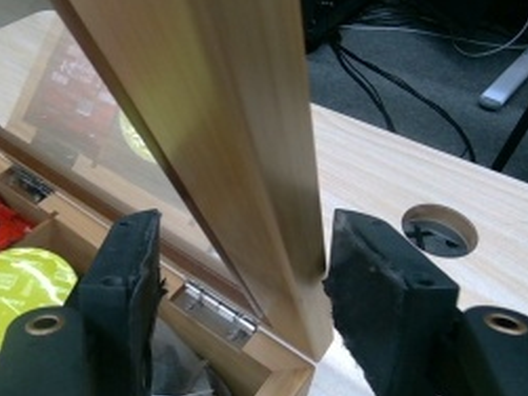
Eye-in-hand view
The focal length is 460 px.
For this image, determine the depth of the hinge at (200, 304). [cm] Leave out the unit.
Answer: 19.9
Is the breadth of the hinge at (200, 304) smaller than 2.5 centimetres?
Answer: Yep.
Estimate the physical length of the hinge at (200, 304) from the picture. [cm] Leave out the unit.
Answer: 3.5
